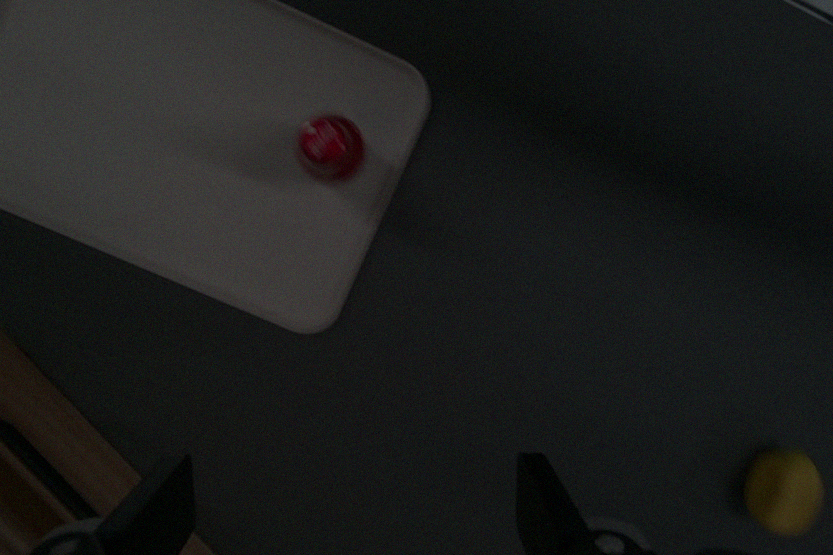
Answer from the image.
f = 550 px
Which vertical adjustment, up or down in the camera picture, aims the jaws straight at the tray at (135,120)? Up.
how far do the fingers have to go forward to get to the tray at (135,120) ~35.9 centimeters.
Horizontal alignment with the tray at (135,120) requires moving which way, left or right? Left.
